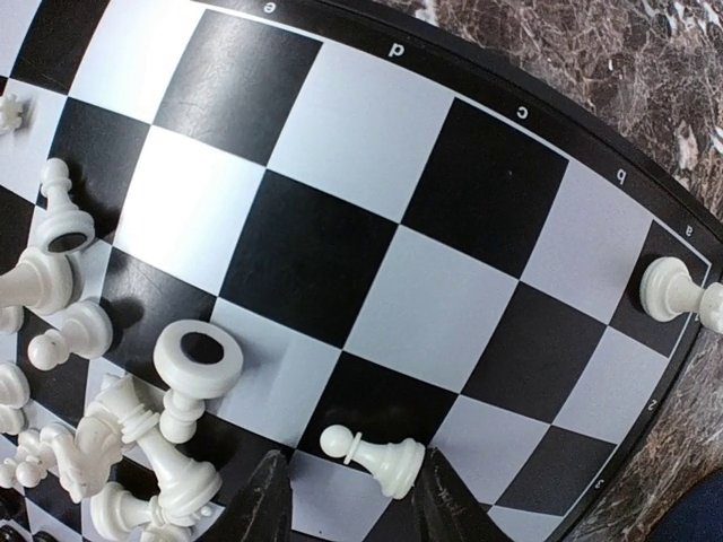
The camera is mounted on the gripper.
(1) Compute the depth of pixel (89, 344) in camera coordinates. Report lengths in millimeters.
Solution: The camera is 82 mm from pixel (89, 344).
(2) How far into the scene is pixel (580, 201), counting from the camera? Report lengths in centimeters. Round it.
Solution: Pixel (580, 201) sits about 8 cm away.
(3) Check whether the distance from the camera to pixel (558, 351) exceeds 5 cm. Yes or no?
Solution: Yes.
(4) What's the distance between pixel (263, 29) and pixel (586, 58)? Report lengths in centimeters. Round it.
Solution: My estimate is 9 cm.
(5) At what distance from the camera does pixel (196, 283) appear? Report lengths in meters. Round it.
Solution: The camera is 0.09 m from pixel (196, 283).
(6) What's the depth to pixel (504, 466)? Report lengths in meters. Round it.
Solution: I'd say 0.10 m.
